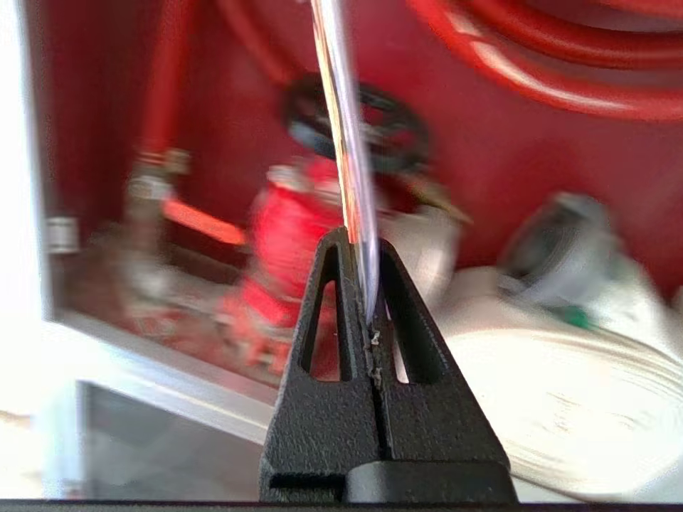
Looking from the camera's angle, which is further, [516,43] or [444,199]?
[444,199]

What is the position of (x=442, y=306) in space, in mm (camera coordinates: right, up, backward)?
(97, -49, -448)

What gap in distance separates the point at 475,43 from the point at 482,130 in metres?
0.148

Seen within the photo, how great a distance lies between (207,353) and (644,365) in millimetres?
404

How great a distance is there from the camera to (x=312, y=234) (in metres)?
0.361

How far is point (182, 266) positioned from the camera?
488 millimetres

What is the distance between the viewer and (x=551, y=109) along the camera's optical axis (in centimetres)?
39.5

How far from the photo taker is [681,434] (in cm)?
41.7

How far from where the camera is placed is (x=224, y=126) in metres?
0.451

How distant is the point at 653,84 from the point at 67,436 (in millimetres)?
683

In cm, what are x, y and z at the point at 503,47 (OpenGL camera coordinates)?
(9.8, 12.7, -28.2)

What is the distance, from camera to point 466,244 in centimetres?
48.5

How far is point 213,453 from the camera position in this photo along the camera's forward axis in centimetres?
51.8

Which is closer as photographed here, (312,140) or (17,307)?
(312,140)

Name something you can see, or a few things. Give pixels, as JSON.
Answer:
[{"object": "inspection card", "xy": [354, 142]}]

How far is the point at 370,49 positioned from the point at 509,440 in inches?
15.72

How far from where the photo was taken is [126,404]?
1.587 feet
